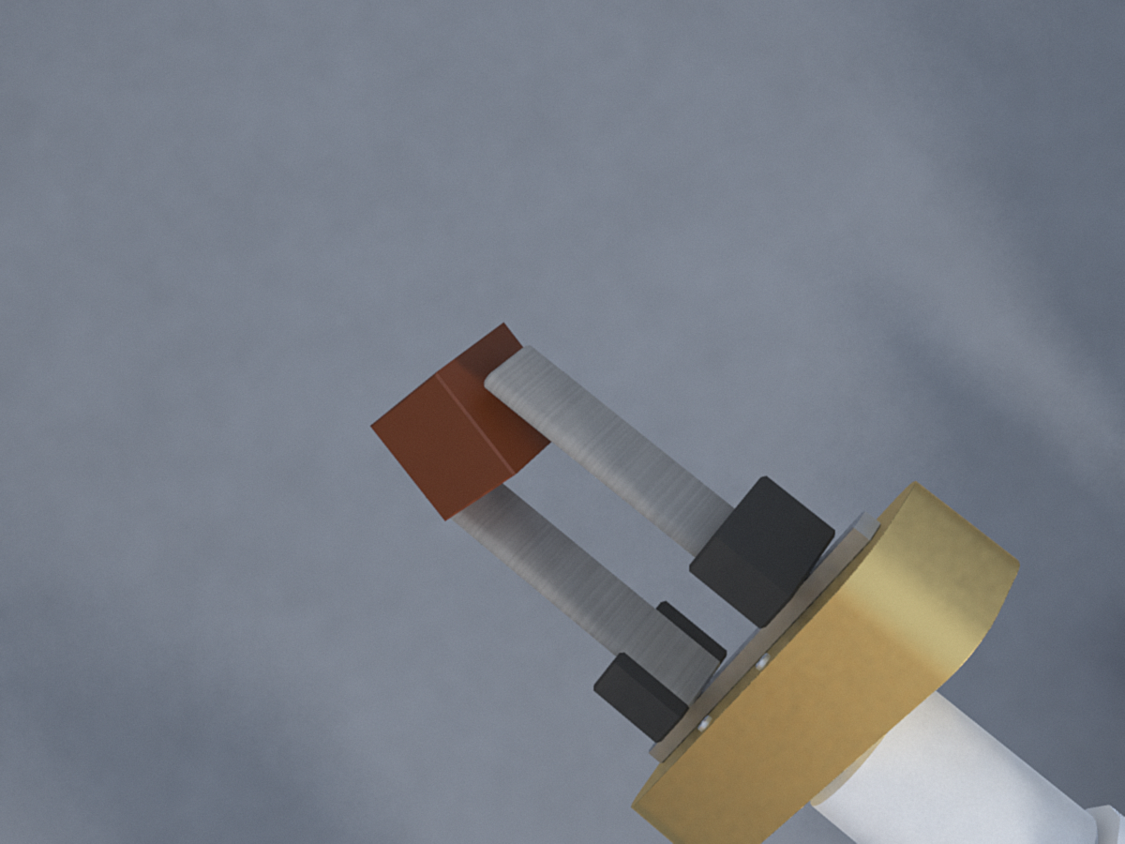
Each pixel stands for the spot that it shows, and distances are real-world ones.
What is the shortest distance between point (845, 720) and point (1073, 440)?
0.494 metres

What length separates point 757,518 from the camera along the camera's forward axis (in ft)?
1.180

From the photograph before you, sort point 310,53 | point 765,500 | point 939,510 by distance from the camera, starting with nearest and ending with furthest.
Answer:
point 939,510 < point 765,500 < point 310,53

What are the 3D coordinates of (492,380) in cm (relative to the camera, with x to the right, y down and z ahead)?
(-2.0, -1.2, 37.2)

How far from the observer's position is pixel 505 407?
383 mm

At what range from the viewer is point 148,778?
2.426 ft

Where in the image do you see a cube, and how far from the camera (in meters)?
(460,429), 0.377 meters

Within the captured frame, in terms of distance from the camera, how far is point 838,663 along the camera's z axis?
336 millimetres

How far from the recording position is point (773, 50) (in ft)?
2.692

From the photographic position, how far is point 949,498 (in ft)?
2.531

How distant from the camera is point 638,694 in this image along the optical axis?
1.285 feet

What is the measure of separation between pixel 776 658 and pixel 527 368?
0.350 feet

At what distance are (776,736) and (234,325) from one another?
0.516m

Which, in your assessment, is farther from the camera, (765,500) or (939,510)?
(765,500)

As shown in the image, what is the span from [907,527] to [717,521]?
5.7 centimetres

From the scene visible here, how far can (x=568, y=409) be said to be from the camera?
0.375 metres

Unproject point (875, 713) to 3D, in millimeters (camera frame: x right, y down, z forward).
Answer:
(80, 74, 338)

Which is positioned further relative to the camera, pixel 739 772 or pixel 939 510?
pixel 739 772
